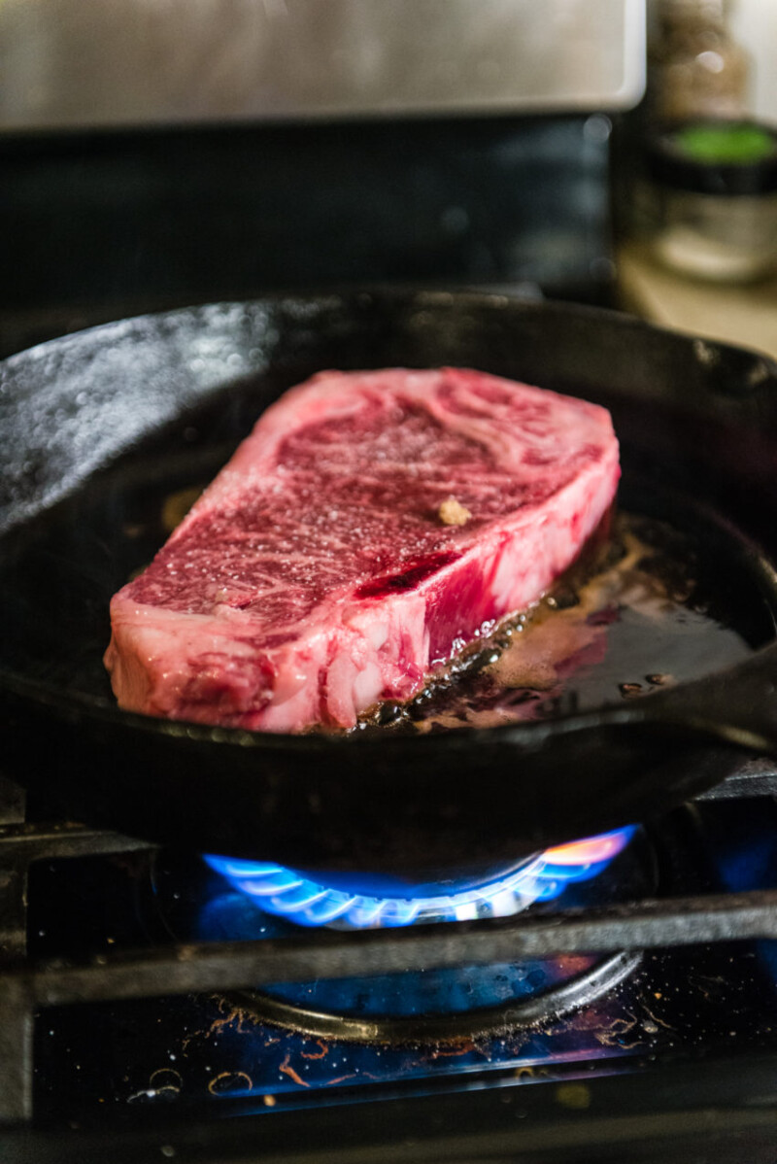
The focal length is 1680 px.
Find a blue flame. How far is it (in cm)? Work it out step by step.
Location: (424, 906)
Opposite edges: (216, 871), (627, 842)
Size in the image = sqrt((627 - 216)**2 + (871 - 842)**2) = 412 px
Actual size ~ 13.7 cm
Depth = focal length * actual size / size in the image = 1680 * 13.7 / 412 = 55.9 cm
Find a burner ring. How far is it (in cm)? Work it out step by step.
Location: (443, 1023)
Opposite edges: (241, 1009), (639, 964)
Size in the image = sqrt((639 - 241)**2 + (1009 - 964)**2) = 401 px
Actual size ~ 12.4 cm
Depth = focal length * actual size / size in the image = 1680 * 12.4 / 401 = 52.0 cm
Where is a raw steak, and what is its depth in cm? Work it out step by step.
Location: (360, 547)
Opposite edges: (113, 687), (605, 411)
Size in the image = sqrt((605 - 113)**2 + (687 - 411)**2) = 564 px
Actual size ~ 20.8 cm
Depth = focal length * actual size / size in the image = 1680 * 20.8 / 564 = 62.0 cm
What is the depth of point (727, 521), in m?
0.688
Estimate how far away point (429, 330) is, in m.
0.768
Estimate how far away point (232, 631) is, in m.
0.556
